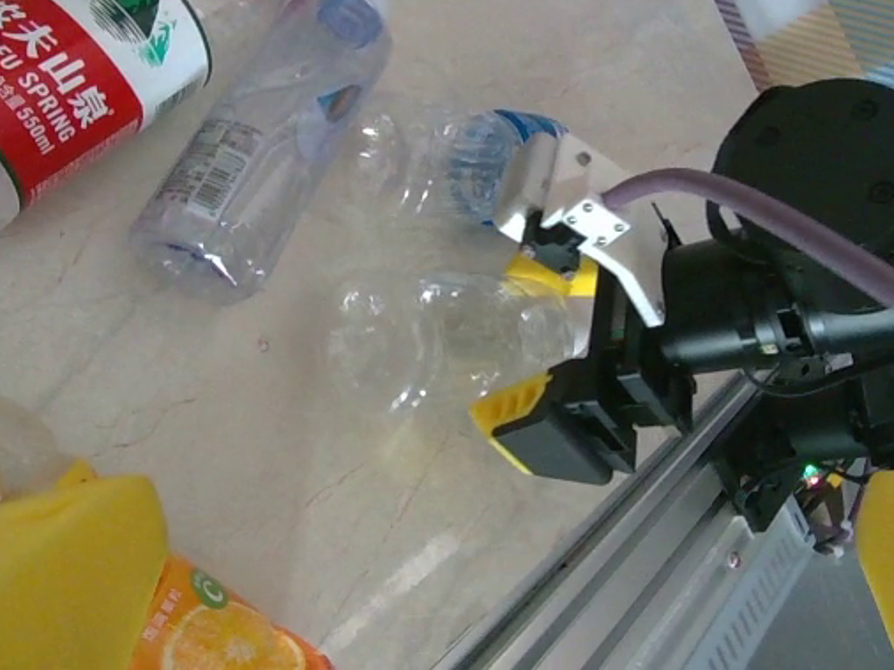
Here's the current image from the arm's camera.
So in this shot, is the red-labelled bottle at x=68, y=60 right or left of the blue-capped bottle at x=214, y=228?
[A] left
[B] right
[A]

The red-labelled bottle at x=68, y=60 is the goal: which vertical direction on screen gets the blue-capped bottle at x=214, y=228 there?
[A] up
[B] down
[A]

